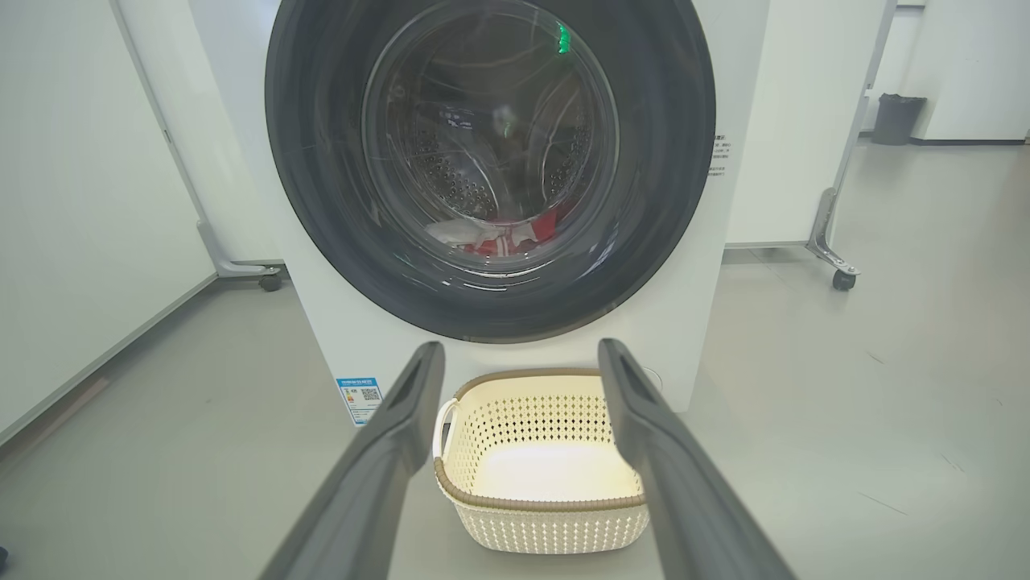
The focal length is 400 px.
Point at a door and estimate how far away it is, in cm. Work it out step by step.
Pixel: (323, 225)
Edges: (278, 171), (706, 171)
Size in pixels = 706 - 278 = 428 px
Real size ≈ 46.1 cm
Depth = focal length · real size / size in pixels = 400 · 46.1 / 428 = 43.1 cm
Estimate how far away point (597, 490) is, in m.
0.570
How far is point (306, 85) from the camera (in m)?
0.390
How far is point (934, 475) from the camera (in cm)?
55.6
